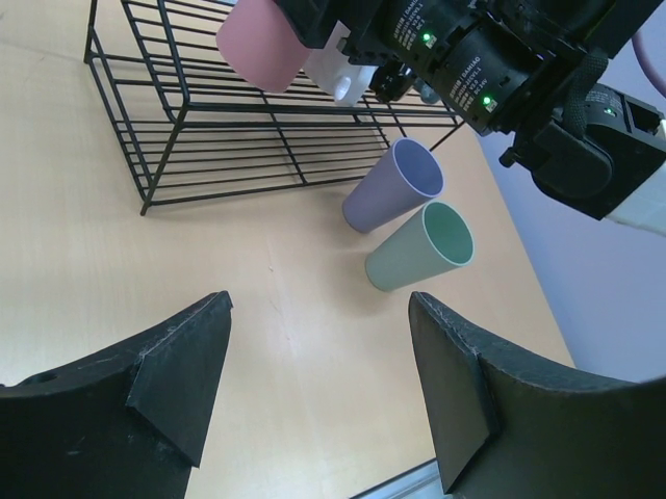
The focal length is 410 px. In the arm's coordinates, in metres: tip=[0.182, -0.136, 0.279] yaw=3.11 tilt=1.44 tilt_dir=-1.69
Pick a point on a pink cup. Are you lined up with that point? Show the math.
Pink cup: at (260, 46)
Spot straight below the gripper: (159, 407)
Offset right in the image: about -0.013 m, after correcting for the viewing angle (in raw pixels, the point is right of the landing spot)
Offset up in the image: about 0.250 m
Image right, in the arm's axes = (cos(yaw), sin(yaw)) = (cos(3.11), sin(3.11)) = (-1.000, 0.032)
Image up, in the arm's axes = (-sin(yaw), cos(yaw)) = (-0.032, -1.000)
Move = offset right * image right + offset up * image up = -0.013 * (-1.000, 0.032) + 0.250 * (-0.032, -1.000) = (0.005, -0.250) m
Goal = tip + move = (0.182, -0.136) + (0.005, -0.250) = (0.187, -0.386) m
Distance to move = sqrt(0.005^2 + (-0.250)^2) = 0.250 m
Lined up (within 0.02 m)? 0.250 >= 0.02, so no
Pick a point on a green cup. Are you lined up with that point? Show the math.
Green cup: at (421, 246)
Spot straight below the gripper: (159, 407)
Offset right in the image: about 0.225 m
Offset up in the image: about 0.177 m
Image right, in the arm's axes = (cos(yaw), sin(yaw)) = (cos(3.11), sin(3.11)) = (-1.000, 0.032)
Image up, in the arm's axes = (-sin(yaw), cos(yaw)) = (-0.032, -1.000)
Move = offset right * image right + offset up * image up = 0.225 * (-1.000, 0.032) + 0.177 * (-0.032, -1.000) = (-0.231, -0.170) m
Goal = tip + move = (0.182, -0.136) + (-0.231, -0.170) = (-0.049, -0.306) m
Distance to move = sqrt((-0.231)^2 + (-0.170)^2) = 0.287 m
Lined up (within 0.02 m)? 0.287 >= 0.02, so no
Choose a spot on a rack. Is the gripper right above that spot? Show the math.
Rack: at (223, 137)
Spot straight below the gripper: (159, 407)
Offset right in the image: about 0.008 m
Offset up in the image: about 0.317 m
Image right, in the arm's axes = (cos(yaw), sin(yaw)) = (cos(3.11), sin(3.11)) = (-1.000, 0.032)
Image up, in the arm's axes = (-sin(yaw), cos(yaw)) = (-0.032, -1.000)
Move = offset right * image right + offset up * image up = 0.008 * (-1.000, 0.032) + 0.317 * (-0.032, -1.000) = (-0.018, -0.317) m
Goal = tip + move = (0.182, -0.136) + (-0.018, -0.317) = (0.164, -0.453) m
Distance to move = sqrt((-0.018)^2 + (-0.317)^2) = 0.318 m
Lined up (within 0.02 m)? 0.318 >= 0.02, so no
